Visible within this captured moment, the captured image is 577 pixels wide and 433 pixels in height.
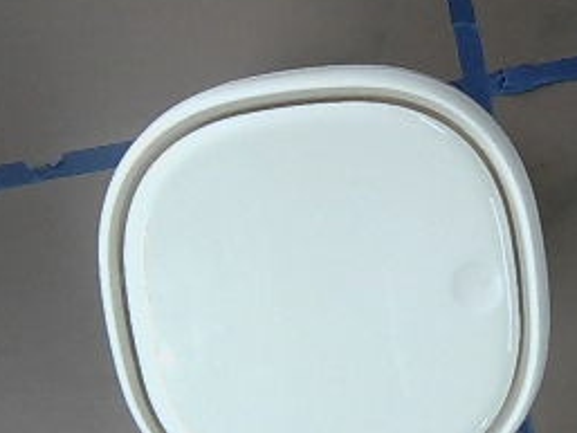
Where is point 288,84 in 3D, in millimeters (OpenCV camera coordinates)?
(0, -37, 297)

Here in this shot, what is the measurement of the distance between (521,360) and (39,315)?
0.23 m

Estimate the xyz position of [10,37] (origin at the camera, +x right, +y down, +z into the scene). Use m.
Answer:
(-0.111, -0.072, 0.443)

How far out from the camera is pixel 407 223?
296 mm

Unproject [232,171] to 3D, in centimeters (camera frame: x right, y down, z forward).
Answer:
(-1.6, -1.3, 30.0)

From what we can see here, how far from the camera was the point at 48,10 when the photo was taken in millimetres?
439

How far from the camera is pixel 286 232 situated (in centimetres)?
30.1

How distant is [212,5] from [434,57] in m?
0.09

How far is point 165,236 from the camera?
0.31m

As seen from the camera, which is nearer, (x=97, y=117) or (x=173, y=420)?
(x=173, y=420)

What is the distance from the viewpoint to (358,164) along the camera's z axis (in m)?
0.30

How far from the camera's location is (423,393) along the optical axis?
303 millimetres

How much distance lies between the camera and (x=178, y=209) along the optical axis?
30.4cm

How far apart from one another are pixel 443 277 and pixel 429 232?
14mm

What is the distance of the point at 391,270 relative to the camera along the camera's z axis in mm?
299

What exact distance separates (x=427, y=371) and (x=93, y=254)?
196 millimetres

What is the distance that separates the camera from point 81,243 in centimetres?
45.2

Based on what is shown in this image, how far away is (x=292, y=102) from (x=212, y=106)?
2.3cm

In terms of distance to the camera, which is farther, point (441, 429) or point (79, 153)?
point (79, 153)

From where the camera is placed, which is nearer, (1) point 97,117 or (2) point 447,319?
(2) point 447,319
